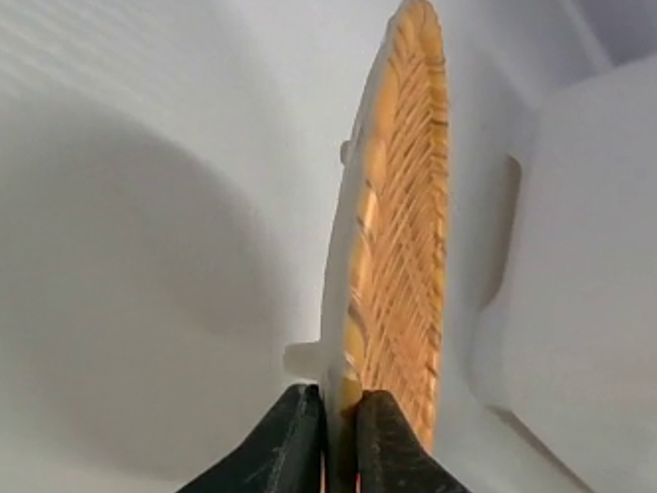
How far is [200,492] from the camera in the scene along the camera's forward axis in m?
0.091

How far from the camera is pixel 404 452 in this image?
0.103 meters

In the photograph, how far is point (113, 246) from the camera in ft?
0.844

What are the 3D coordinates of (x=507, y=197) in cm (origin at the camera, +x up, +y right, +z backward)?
(3.2, 11.7, -50.5)

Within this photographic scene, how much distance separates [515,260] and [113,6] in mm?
272

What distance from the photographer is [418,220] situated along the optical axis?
0.209 metres

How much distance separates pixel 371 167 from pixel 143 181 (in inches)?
5.89

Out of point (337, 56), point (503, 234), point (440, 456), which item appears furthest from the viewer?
point (503, 234)

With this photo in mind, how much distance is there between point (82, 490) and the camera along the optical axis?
23.5 centimetres

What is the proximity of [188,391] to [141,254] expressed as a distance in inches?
2.01

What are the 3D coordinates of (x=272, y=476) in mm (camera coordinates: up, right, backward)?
(-29, -7, -96)

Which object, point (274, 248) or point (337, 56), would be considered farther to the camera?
point (337, 56)

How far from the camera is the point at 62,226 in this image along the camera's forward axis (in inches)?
9.59

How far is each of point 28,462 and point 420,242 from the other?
0.129m

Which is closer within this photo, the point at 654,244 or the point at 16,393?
the point at 16,393

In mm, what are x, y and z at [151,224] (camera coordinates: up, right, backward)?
(7, -61, -271)

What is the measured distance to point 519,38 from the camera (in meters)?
0.553

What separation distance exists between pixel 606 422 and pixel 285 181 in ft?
0.691

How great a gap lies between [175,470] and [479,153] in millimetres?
294

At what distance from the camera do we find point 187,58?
0.968 ft

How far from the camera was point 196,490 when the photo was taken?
9.3cm

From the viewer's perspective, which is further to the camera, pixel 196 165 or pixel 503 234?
pixel 503 234

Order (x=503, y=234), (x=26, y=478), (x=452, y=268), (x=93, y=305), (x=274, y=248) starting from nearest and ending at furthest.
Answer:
(x=26, y=478), (x=93, y=305), (x=274, y=248), (x=452, y=268), (x=503, y=234)
